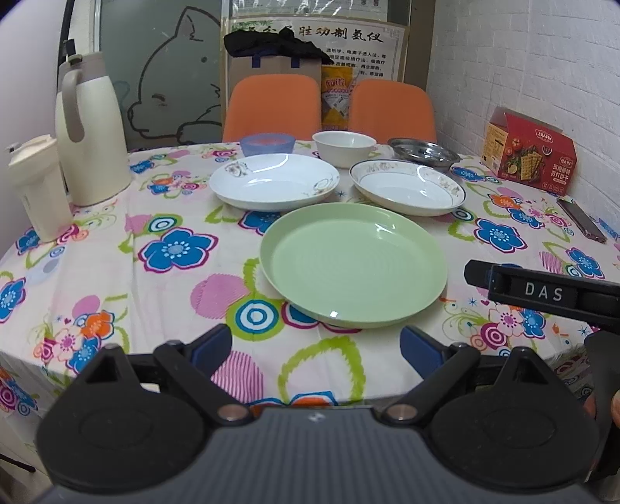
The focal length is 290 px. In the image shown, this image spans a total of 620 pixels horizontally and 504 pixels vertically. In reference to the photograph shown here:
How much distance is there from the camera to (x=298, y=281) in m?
0.256

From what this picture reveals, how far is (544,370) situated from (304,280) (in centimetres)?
21.0

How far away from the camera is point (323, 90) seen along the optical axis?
122.1 centimetres

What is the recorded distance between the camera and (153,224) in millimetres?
322

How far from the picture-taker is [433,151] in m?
0.518

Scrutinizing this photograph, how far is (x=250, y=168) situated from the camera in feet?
1.410

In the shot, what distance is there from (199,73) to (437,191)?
144.8 centimetres

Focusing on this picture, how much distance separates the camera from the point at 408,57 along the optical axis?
1196mm

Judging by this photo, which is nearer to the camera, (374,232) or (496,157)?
(374,232)

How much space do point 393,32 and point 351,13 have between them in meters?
0.235

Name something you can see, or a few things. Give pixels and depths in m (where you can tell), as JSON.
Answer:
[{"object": "cream thermos", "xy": [91, 132], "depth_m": 0.304}, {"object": "light green plate", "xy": [353, 264], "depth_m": 0.281}, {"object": "white bowl", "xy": [343, 147], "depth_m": 0.444}, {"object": "cream cup", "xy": [37, 186]}, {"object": "blue bowl", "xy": [267, 144]}, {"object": "steel bowl", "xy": [424, 153]}]

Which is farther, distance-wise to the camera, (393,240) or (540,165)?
(540,165)

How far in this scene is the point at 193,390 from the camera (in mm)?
65

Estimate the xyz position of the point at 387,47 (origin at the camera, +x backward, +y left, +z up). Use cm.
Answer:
(-116.2, -34.4, 107.8)

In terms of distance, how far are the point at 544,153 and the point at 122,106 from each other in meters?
1.959

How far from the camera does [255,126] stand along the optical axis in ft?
3.101

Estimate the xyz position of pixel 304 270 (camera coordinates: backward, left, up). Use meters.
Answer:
(-0.269, 0.015, -0.012)
